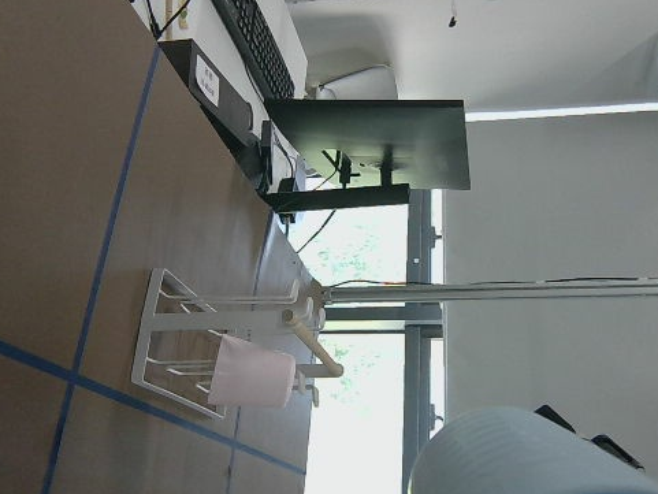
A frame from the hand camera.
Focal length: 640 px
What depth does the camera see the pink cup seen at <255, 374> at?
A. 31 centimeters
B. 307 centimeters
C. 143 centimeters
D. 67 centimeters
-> D
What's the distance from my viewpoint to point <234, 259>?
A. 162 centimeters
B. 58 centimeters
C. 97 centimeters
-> C
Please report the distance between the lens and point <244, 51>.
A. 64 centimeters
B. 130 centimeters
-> B
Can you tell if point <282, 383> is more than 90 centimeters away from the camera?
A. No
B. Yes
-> A
